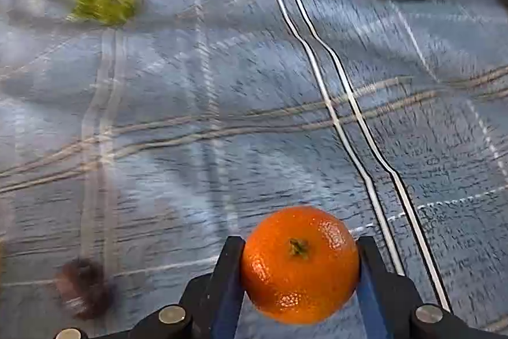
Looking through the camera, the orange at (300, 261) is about 10 cm away.
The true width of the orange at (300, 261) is 3 cm.
